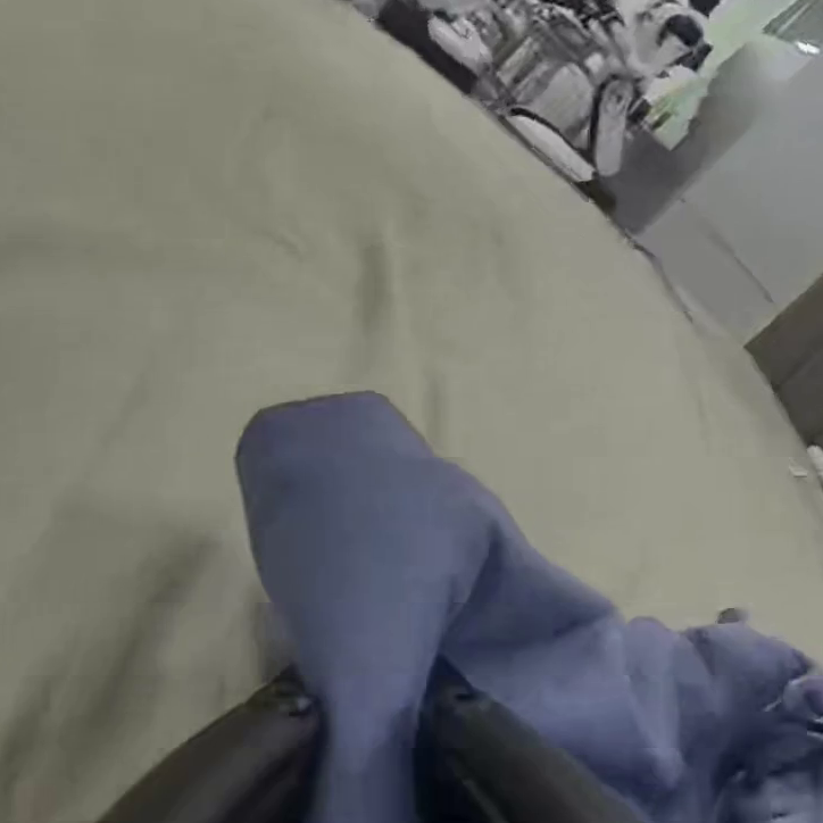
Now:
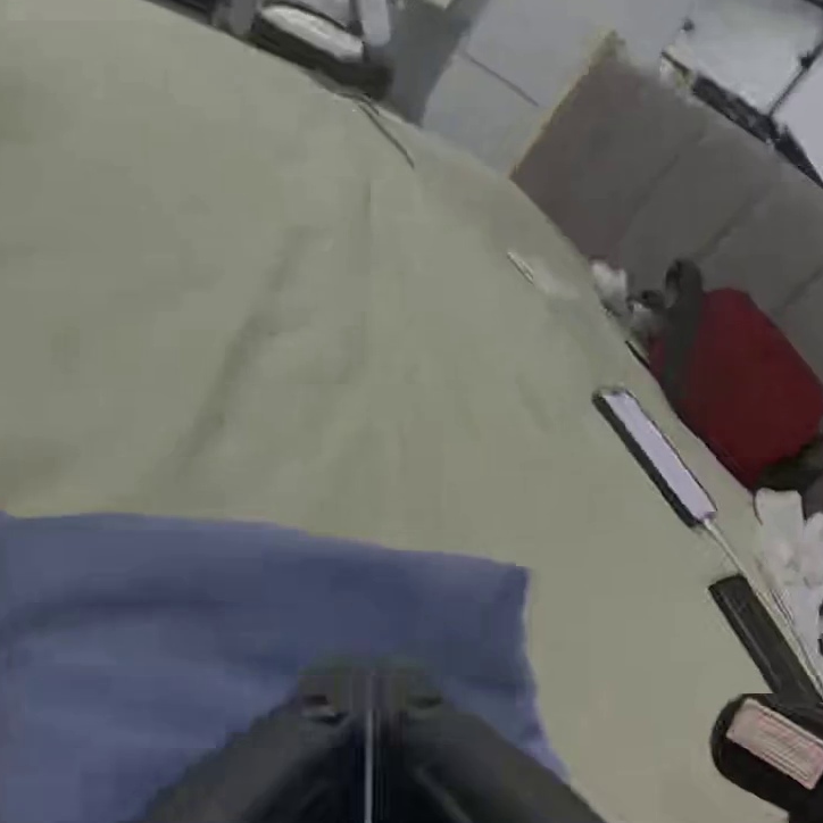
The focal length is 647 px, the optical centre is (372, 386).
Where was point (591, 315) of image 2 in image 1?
[815, 494]
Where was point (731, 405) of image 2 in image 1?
out of view
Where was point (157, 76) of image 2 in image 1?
[547, 214]
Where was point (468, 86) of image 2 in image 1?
[680, 231]
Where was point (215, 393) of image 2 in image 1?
[687, 525]
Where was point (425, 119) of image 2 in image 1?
[634, 253]
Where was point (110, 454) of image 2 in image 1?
[666, 560]
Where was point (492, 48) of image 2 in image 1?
[710, 199]
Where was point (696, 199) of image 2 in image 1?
out of view
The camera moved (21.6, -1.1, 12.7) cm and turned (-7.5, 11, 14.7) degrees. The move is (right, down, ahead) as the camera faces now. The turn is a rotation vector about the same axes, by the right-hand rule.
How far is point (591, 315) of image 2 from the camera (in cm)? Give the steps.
In image 1: (815, 494)
Lens distortion: too large to triangulate
Depth by eye: about 82.0 cm
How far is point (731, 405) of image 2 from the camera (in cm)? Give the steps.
In image 1: out of view, so can't triangulate
Depth by eye: about 71.5 cm
